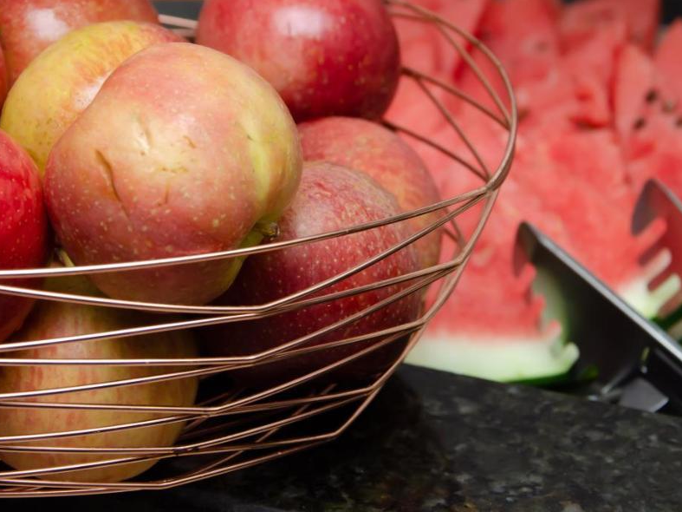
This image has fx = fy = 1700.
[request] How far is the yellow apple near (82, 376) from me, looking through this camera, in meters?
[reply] 0.495 m
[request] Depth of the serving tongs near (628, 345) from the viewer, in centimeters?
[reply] 63.0 cm
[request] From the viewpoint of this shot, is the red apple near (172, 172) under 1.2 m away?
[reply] Yes
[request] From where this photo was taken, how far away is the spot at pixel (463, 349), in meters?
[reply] 0.678 m
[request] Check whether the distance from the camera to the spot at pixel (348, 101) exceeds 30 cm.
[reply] Yes
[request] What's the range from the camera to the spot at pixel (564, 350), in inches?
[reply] 26.1 in
